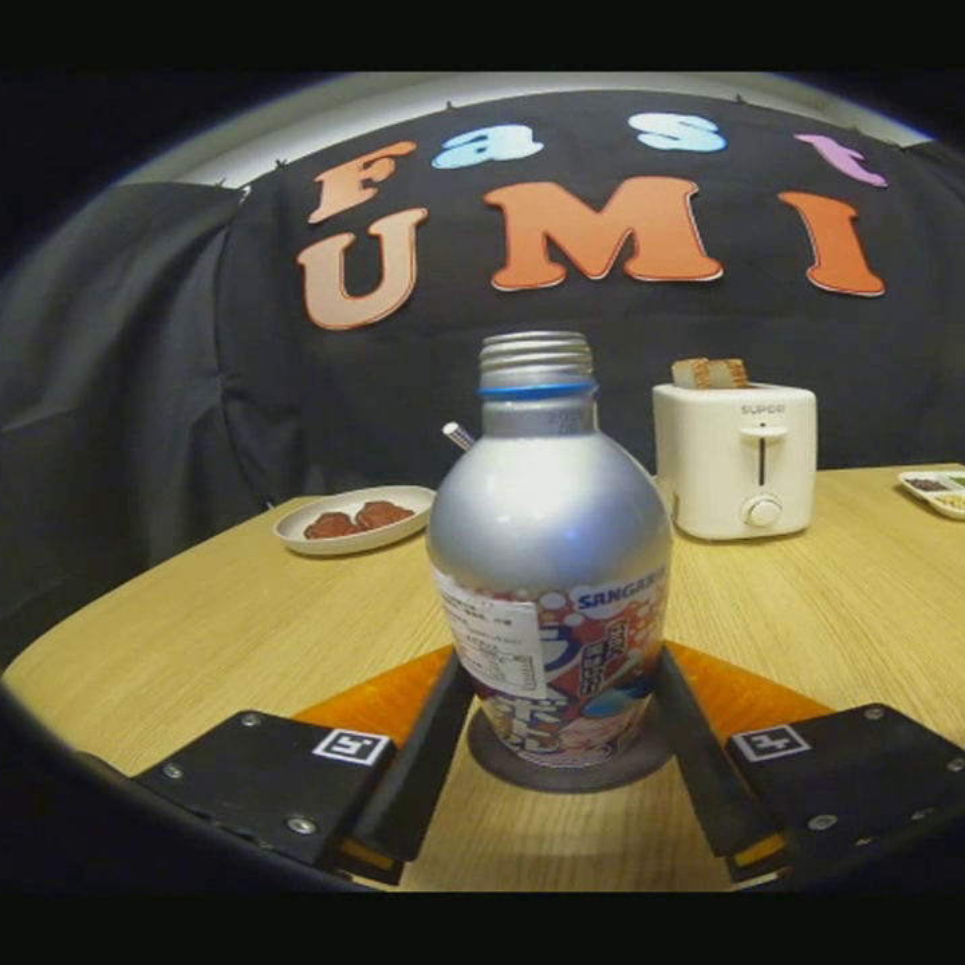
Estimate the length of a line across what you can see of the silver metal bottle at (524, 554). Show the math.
Physical size ≈ 6.2 cm
Endpoints: (437, 579), (667, 516)
Size in the image = √((667 − 437)² + (579 − 516)²) = 238 px
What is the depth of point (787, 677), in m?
0.201
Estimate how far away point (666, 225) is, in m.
0.583
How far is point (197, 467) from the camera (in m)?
0.874
